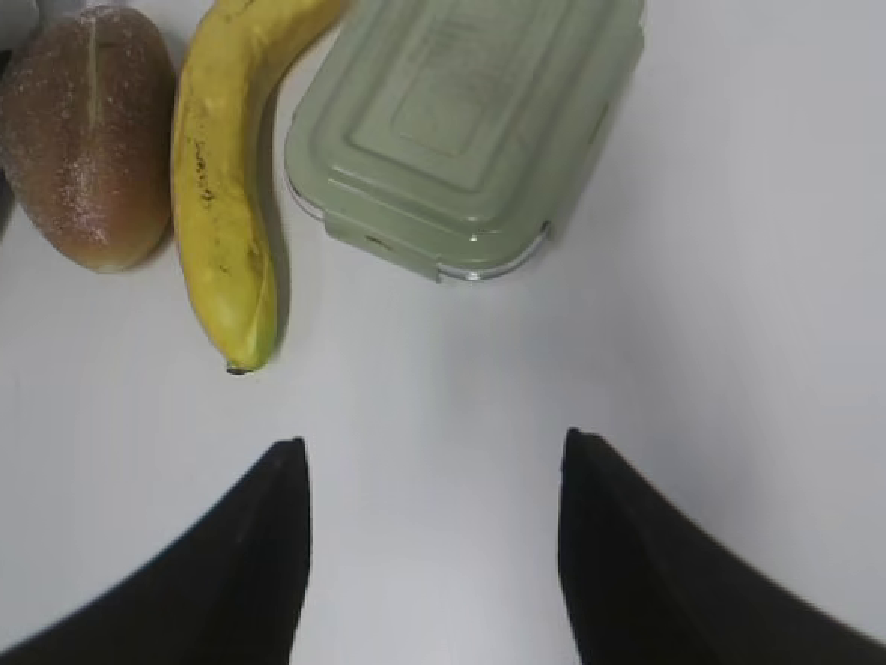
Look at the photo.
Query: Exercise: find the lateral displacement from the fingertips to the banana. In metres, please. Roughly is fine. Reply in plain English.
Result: Around 0.08 m to the left.
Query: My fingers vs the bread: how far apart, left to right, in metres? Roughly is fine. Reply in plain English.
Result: Maybe 0.13 m to the left.
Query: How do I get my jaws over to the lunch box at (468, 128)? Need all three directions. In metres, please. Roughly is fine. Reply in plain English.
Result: It's 0.02 m to the right, 0.03 m up and 0.17 m forward.
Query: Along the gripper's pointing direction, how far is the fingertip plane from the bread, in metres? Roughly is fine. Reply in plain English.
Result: Around 0.19 m forward.
